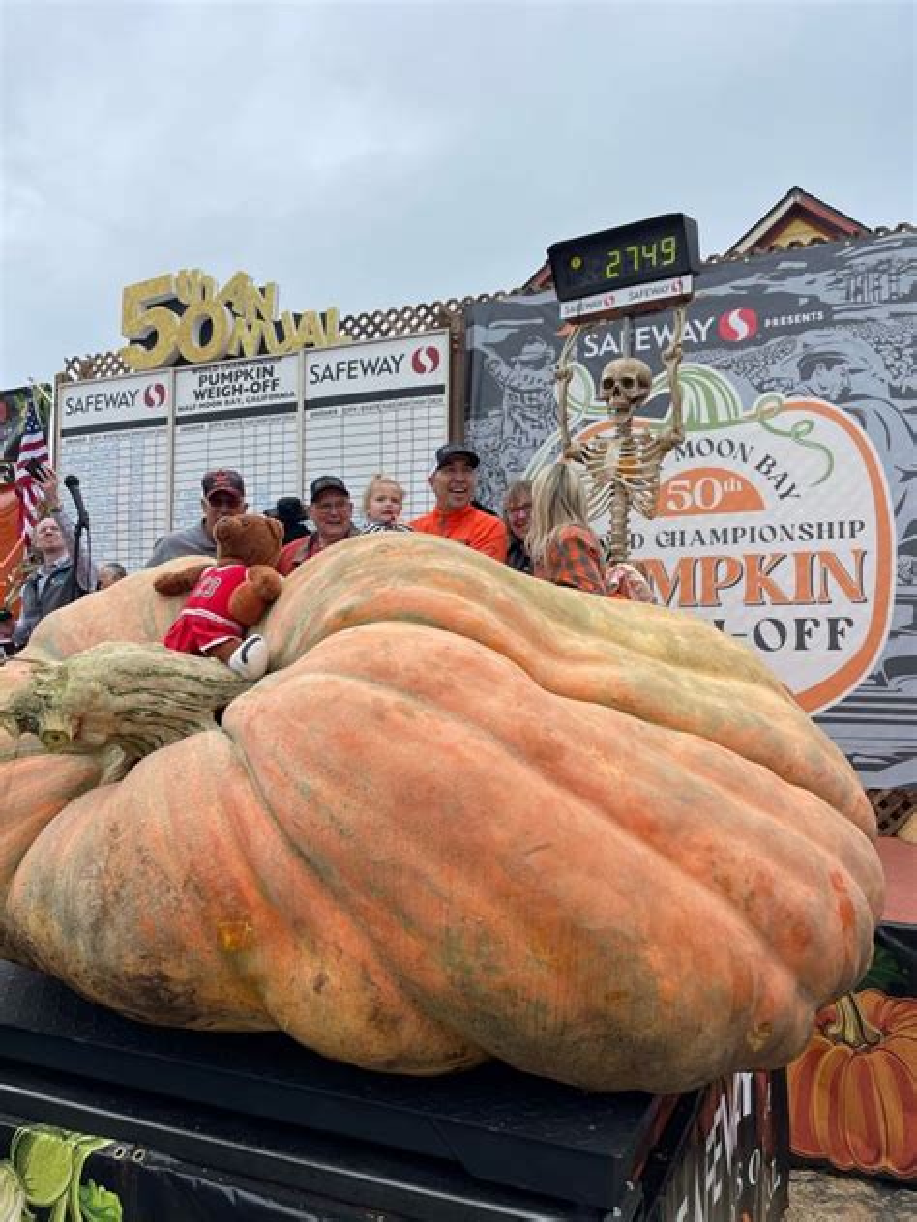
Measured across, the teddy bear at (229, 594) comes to 0.30 meters.
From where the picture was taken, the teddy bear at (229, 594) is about 3.76 meters away.
